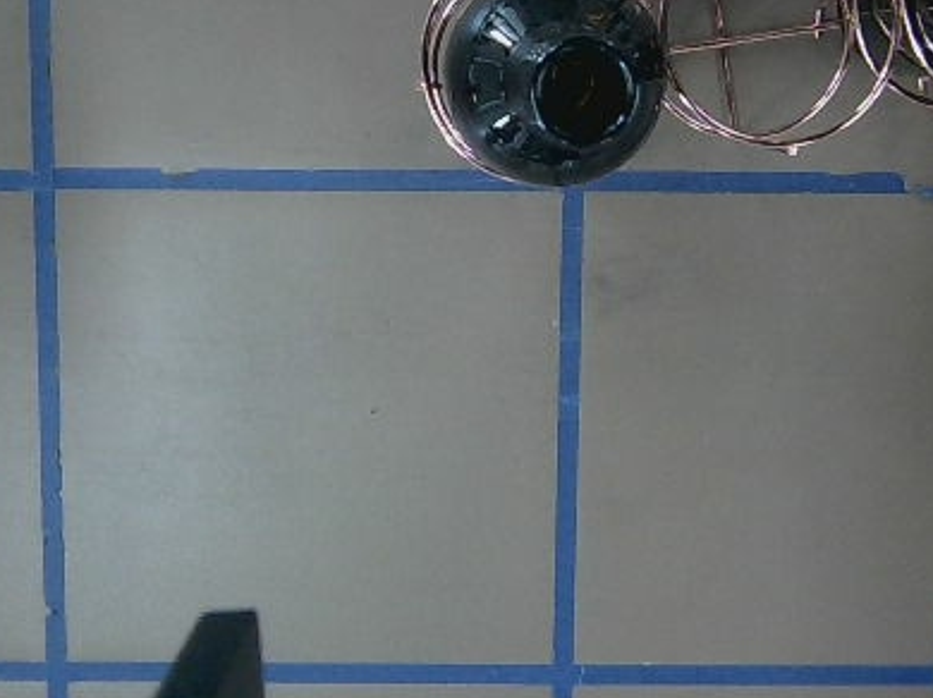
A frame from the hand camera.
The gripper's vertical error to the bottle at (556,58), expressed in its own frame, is 87 millimeters up.
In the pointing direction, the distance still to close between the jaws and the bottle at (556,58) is 101 millimeters.
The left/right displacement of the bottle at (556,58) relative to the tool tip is 2 millimeters to the left.
